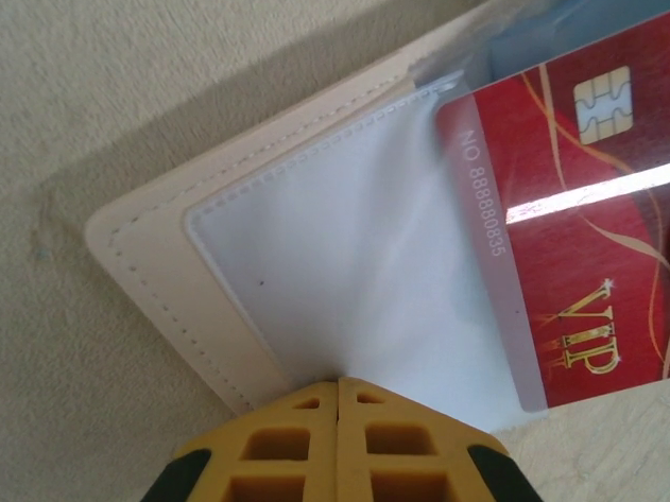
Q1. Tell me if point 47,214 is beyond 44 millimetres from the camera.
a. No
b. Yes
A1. b.

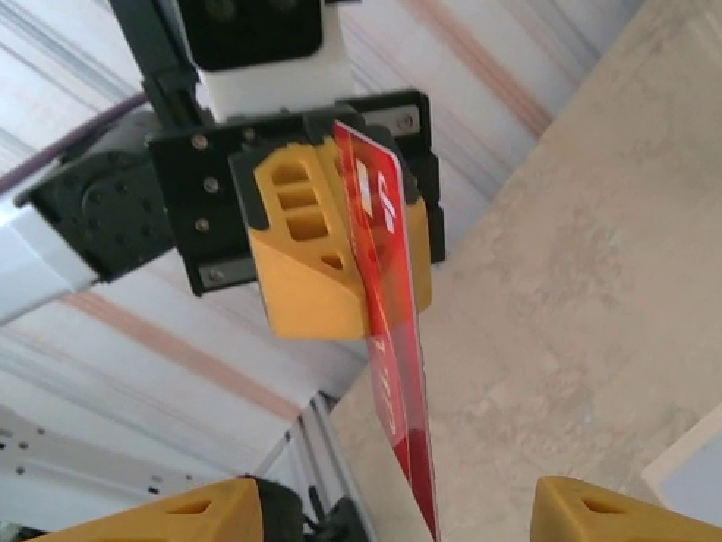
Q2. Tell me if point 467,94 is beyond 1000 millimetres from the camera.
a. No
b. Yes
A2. a.

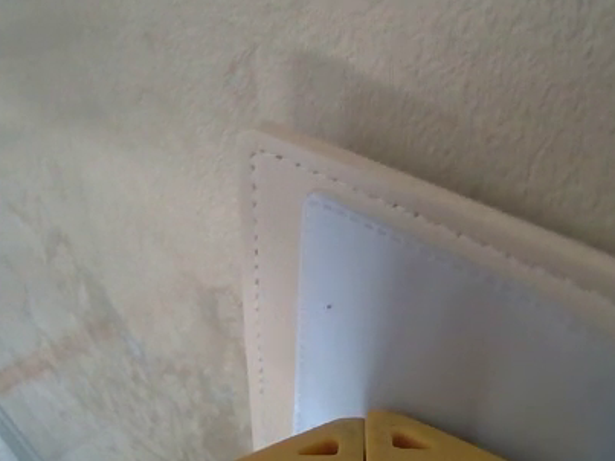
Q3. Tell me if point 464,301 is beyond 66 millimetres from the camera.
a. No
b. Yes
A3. b.

